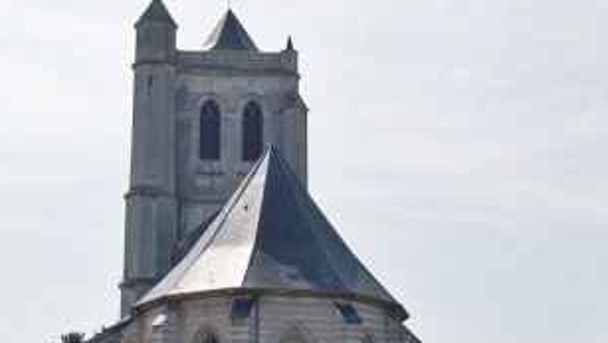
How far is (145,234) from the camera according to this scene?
57042mm

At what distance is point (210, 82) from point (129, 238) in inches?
333

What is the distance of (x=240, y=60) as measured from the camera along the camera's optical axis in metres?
61.5

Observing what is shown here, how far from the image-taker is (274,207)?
44179 millimetres

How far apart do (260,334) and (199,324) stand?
99.1 inches

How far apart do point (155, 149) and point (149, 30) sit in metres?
5.66

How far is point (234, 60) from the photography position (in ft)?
201

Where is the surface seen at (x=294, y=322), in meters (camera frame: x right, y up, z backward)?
(-0.31, -4.62, -40.59)

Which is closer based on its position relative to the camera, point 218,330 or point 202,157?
point 218,330

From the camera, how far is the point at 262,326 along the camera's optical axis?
4026 cm

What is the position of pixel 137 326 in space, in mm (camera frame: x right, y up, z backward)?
(-5676, -5271, -44859)

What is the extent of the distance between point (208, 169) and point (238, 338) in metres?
20.6

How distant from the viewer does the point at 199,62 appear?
60.8 metres

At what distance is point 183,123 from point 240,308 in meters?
20.8

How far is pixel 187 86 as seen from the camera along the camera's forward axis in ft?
198

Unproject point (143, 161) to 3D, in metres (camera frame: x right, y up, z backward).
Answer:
(-7.05, 0.44, -57.93)

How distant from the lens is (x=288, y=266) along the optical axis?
4145cm

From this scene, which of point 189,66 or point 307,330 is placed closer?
point 307,330

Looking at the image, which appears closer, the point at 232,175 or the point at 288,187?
the point at 288,187

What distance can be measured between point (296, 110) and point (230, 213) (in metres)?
15.5

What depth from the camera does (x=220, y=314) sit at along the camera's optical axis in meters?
41.1
